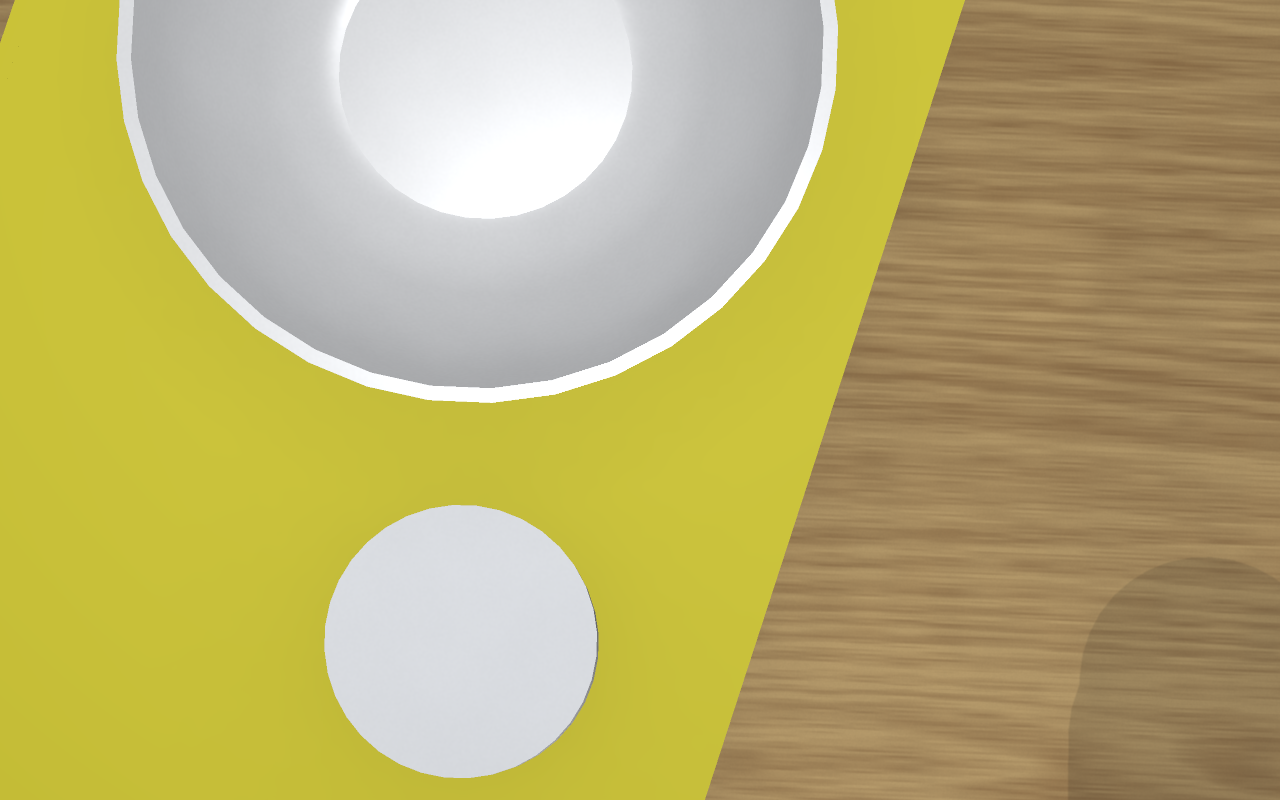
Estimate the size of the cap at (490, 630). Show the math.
True size ≈ 5.7 cm
Edges: (331, 684), (590, 598)
Size in the image = sqrt((590 - 331)^2 + (684 - 598)^2) = 273 px
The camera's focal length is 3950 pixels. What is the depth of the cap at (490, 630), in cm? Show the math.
Distance from the camera = focal length * true size / size in the image = 3950 * 5.7 / 273 = 82.5 cm
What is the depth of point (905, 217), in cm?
136.3
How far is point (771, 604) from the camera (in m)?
1.35
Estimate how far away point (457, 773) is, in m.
0.83
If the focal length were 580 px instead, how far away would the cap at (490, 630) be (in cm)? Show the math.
Distance from the camera = focal length * true size / size in the image = 580 * 5.7 / 273 = 12.1 cm
